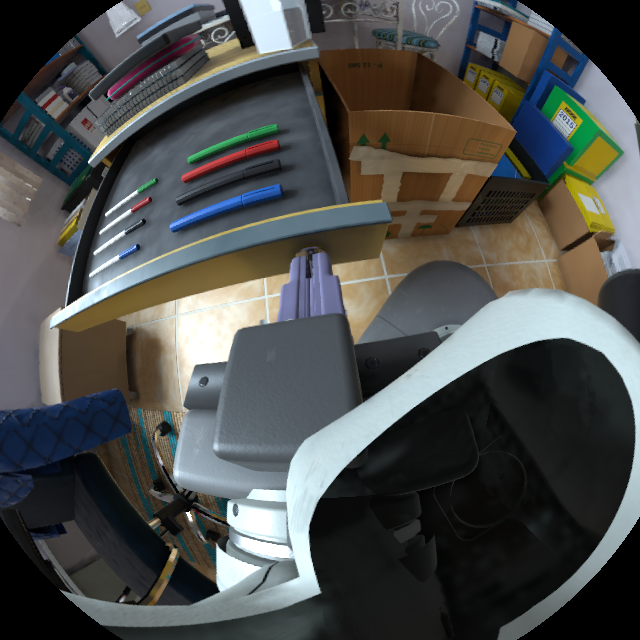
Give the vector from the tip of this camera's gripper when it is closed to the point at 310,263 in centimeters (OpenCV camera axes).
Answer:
(-0.2, -0.3, -1.1)

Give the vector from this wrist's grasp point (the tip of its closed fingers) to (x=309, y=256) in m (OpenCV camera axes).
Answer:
(-0.003, -0.011, 0.000)

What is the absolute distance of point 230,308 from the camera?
77.7cm

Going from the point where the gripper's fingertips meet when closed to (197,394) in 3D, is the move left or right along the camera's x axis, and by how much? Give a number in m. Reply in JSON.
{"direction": "left", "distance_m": 0.040}

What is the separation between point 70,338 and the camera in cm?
46.3

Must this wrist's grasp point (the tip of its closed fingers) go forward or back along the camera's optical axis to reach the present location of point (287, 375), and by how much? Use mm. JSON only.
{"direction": "back", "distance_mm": 108}

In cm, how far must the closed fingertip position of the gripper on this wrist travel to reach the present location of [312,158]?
14.6

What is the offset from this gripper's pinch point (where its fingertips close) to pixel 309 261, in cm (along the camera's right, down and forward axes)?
(-0.2, -0.5, -1.0)

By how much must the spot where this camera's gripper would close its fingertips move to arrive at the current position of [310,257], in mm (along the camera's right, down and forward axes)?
(-2, -10, 0)

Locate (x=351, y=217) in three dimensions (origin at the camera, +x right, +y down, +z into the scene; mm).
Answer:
(19, -61, 125)

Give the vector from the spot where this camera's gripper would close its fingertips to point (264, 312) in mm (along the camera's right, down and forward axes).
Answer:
(-185, 8, 603)

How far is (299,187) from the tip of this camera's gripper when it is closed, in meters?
0.104

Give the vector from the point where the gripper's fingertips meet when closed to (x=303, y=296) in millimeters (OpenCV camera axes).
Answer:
(-4, 22, -40)

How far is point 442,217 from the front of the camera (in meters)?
0.610

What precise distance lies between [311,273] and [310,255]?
20 mm

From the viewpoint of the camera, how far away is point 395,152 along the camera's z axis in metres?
0.359

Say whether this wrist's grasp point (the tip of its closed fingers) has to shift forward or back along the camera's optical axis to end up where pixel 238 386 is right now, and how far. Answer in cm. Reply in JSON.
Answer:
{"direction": "back", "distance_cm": 10.9}

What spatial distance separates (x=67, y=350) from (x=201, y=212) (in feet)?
2.825

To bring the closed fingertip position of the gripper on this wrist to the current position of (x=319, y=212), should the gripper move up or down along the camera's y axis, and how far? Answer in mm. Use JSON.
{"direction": "up", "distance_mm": 33}
